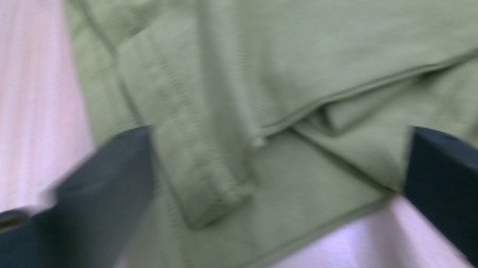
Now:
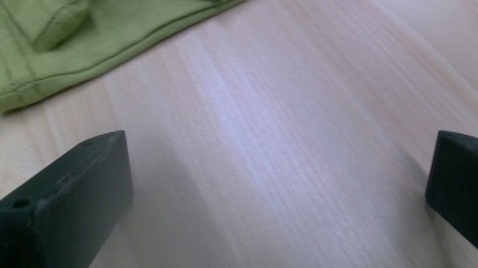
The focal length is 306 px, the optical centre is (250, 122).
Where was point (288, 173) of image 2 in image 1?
out of view
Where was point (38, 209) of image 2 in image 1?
on the gripper
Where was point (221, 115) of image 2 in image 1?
out of view
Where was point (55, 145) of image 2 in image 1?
out of view
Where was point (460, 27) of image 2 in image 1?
out of view
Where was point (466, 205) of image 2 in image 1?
on the gripper
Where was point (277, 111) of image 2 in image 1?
out of view
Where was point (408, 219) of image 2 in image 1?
out of view
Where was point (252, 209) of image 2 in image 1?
out of view
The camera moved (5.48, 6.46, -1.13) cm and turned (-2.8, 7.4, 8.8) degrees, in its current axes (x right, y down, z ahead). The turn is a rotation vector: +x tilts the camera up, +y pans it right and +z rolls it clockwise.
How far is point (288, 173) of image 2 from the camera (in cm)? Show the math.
In image 1: out of view, so can't triangulate
Estimated depth ≈ 9.9 cm
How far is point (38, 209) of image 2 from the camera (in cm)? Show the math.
In image 1: it moves with the camera, so can't triangulate
Estimated depth ≈ 5.2 cm
